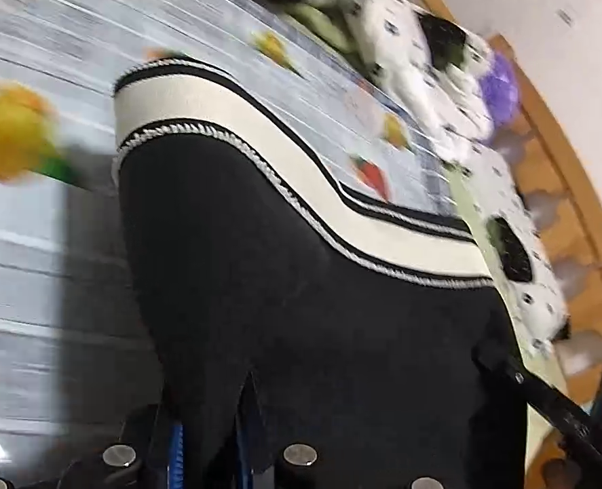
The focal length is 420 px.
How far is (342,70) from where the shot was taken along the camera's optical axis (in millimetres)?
571

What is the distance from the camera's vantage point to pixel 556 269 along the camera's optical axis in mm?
1252

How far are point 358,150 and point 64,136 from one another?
14.32 inches

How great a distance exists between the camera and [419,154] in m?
0.651

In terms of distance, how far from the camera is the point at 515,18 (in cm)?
140.0

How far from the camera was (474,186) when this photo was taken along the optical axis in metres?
1.109

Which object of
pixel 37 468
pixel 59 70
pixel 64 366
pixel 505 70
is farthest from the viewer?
pixel 505 70

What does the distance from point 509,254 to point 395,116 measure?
0.607m

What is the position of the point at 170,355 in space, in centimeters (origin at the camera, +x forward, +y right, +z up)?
(11.3, -3.7, -3.2)

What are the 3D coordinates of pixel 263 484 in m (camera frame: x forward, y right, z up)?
(0.071, -0.005, -0.046)

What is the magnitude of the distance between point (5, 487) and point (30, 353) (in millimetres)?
90

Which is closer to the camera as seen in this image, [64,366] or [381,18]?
[64,366]

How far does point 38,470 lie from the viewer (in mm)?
111

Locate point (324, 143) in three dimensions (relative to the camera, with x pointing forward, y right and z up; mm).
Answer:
(421, 27, 103)

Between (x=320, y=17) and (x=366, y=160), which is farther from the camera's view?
(x=320, y=17)

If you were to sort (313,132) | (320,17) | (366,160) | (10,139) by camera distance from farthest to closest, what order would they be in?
(320,17)
(366,160)
(313,132)
(10,139)

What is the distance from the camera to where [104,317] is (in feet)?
0.532

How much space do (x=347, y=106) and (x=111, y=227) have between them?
41.6 centimetres

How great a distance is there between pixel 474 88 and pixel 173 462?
4.043ft

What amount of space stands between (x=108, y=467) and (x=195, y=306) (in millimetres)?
60

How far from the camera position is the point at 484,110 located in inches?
44.50

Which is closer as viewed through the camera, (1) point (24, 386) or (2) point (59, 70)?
(1) point (24, 386)

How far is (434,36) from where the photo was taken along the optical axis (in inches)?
40.14
